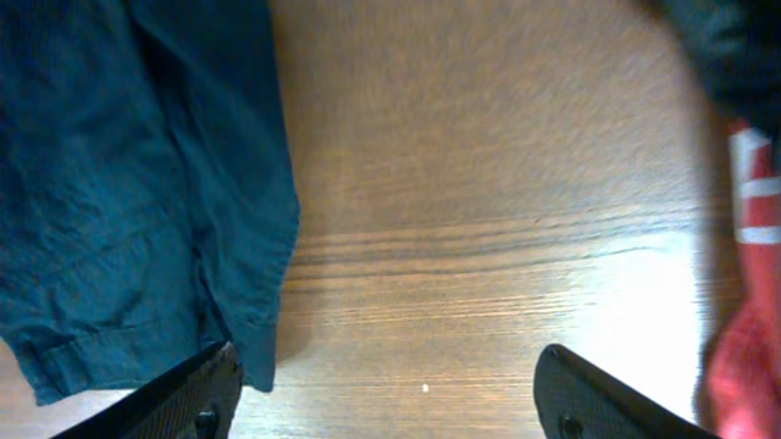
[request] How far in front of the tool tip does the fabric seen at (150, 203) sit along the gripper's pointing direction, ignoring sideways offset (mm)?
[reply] Approx. 144 mm.
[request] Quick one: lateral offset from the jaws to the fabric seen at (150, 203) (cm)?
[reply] Best guess: 14.1 cm to the left.
